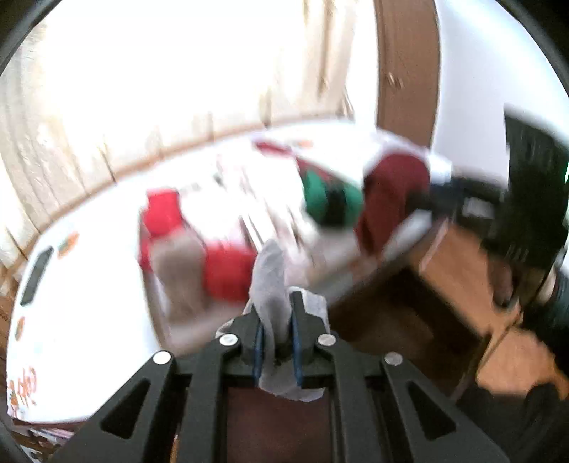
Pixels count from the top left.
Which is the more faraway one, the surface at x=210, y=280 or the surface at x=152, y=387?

The surface at x=210, y=280

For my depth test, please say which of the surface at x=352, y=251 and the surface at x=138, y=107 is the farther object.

The surface at x=138, y=107

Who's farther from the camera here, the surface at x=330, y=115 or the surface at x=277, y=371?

The surface at x=330, y=115

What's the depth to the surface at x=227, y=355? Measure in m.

0.072 metres

